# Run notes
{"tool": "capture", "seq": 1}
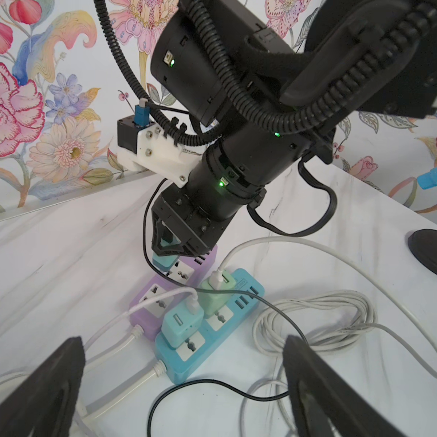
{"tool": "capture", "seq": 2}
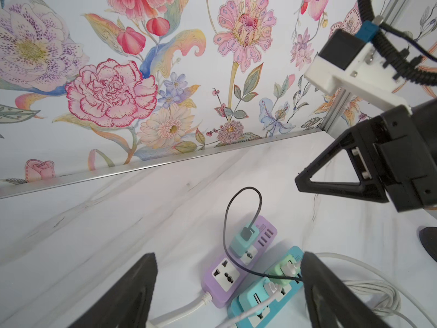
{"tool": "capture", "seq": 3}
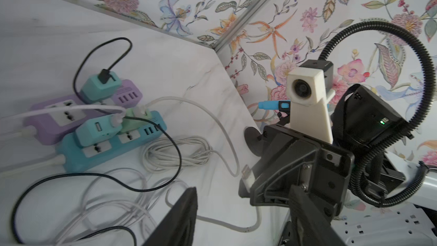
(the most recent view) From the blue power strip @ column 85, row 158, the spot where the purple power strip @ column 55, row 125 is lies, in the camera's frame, 3.7 centimetres to the left, 4.4 centimetres up and 0.7 centimetres back.
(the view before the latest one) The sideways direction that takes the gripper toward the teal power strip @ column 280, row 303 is right.
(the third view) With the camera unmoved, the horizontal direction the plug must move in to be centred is right.
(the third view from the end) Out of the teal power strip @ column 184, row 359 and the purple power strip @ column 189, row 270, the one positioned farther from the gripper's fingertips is the purple power strip.
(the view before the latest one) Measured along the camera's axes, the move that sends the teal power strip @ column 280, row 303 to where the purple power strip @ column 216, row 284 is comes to 9.4 centimetres to the left, 2.5 centimetres up and 0.3 centimetres forward.
